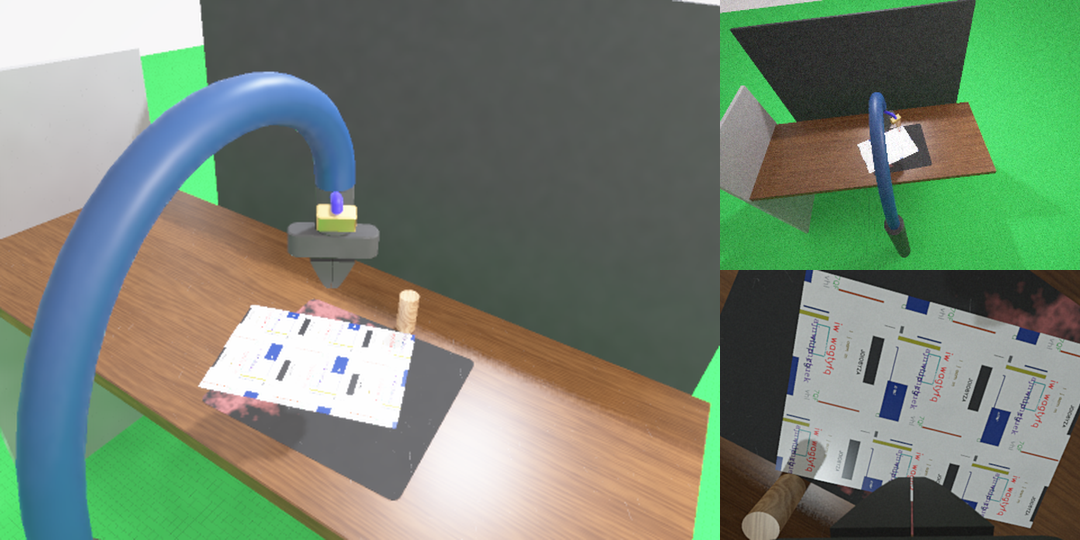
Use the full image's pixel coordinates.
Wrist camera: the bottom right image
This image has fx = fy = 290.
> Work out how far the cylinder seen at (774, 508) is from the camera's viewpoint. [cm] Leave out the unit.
26.9
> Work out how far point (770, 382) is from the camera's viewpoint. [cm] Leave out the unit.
29.9
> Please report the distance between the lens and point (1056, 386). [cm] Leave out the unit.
28.9
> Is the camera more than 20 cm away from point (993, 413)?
Yes
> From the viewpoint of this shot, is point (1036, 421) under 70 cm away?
Yes
